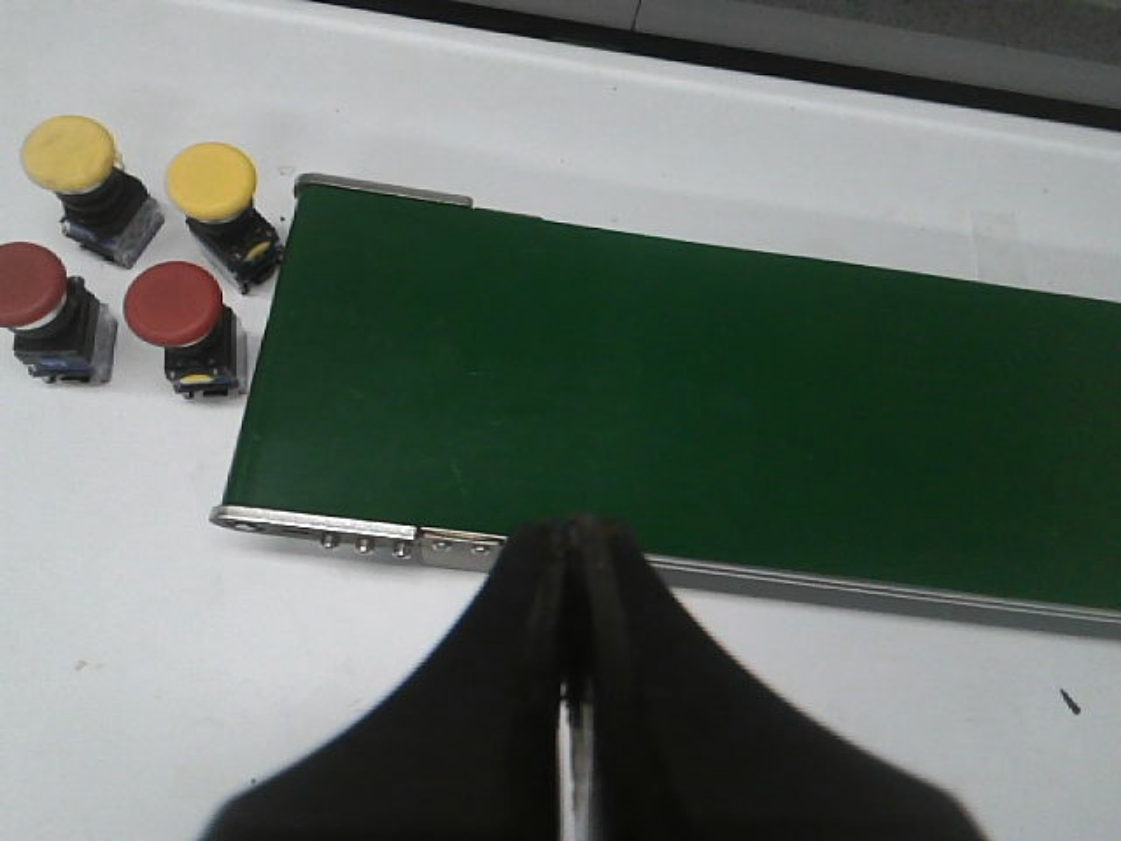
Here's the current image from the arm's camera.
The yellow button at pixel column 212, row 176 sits thirty-eight centimetres from the camera.
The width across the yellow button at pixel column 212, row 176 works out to four centimetres.
